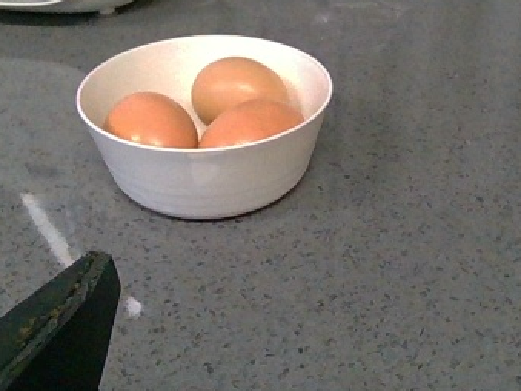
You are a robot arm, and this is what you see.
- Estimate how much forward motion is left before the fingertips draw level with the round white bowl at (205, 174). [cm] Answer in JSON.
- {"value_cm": 13.3}
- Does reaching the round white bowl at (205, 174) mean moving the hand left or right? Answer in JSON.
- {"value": "left"}
